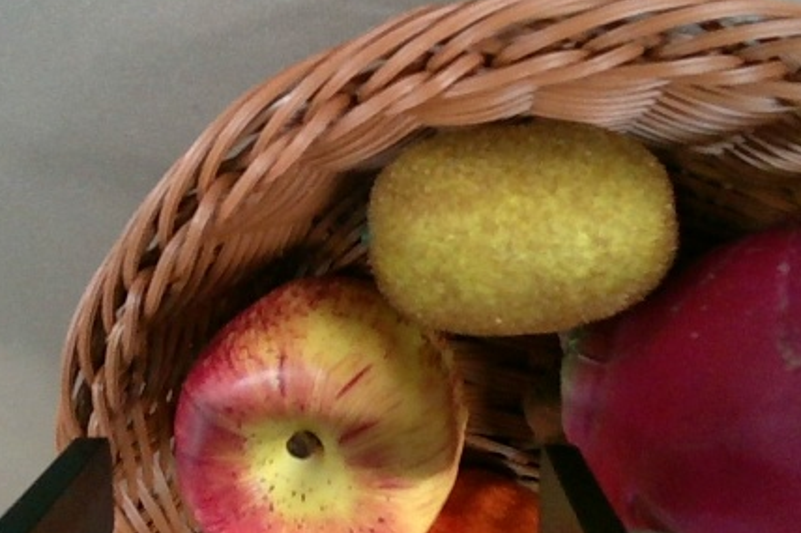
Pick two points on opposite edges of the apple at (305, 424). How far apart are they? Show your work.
True size ≈ 6.4 cm
Opposite edges: (206, 349), (432, 519)
Size in the image = √((432 − 206)² + (519 − 349)²) = 283 px
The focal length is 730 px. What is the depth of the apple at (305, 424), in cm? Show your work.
Depth = focal length × true size / size in the image = 730 × 6.4 / 283 = 16.5 cm
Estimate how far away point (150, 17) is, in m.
0.200
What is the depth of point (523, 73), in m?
0.135
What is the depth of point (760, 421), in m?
0.129
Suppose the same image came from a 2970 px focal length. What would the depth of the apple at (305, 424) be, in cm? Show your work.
Depth = focal length × true size / size in the image = 2970 × 6.4 / 283 = 67.2 cm
